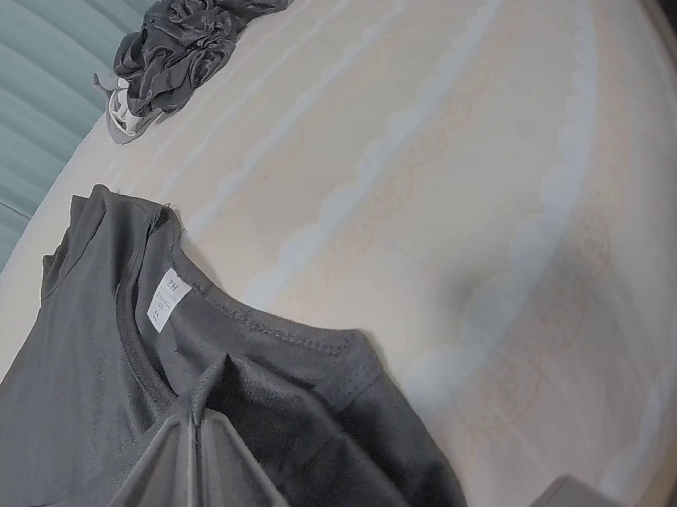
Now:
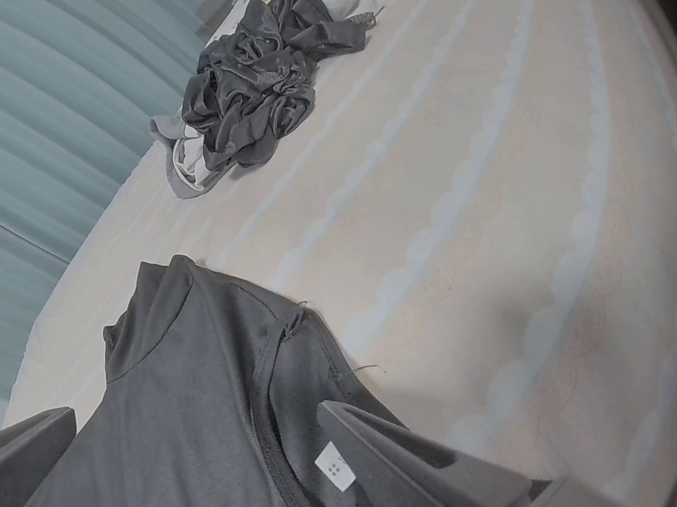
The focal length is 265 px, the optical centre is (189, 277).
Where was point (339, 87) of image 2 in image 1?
[253, 41]
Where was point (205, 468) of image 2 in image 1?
[91, 342]
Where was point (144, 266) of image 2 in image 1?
[75, 198]
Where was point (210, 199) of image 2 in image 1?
[137, 142]
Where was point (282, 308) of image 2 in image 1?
[155, 211]
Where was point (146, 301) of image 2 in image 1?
[74, 227]
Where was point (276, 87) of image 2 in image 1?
[199, 43]
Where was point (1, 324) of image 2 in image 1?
out of view
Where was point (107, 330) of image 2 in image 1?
[46, 258]
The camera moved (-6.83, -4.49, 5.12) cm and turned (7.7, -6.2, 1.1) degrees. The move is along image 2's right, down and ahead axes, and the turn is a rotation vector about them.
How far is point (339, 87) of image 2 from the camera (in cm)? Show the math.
Match in image 1: (253, 41)
Lens distortion: too large to triangulate
Depth ≈ 24.1 cm
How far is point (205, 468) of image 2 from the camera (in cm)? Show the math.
Match in image 1: (91, 342)
Lens distortion: too large to triangulate
Depth ≈ 15.4 cm
